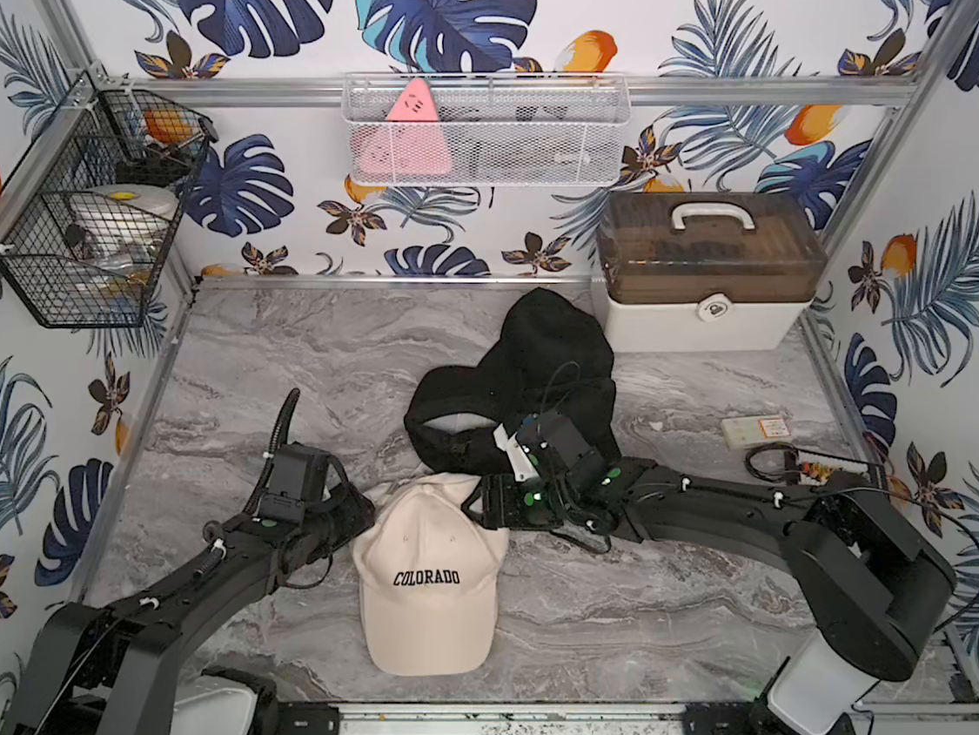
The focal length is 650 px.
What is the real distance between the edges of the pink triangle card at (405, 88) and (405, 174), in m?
0.116
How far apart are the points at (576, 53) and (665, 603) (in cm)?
76.8
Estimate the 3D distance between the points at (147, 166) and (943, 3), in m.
1.111
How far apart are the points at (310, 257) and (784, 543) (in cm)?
99.1
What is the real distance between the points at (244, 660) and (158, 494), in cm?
30.1
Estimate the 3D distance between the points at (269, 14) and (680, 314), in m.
0.741
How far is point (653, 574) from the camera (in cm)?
89.0
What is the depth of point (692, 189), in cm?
111.2
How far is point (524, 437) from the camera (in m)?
0.728
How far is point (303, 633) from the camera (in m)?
0.844
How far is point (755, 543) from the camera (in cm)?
52.9
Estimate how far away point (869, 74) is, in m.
0.954
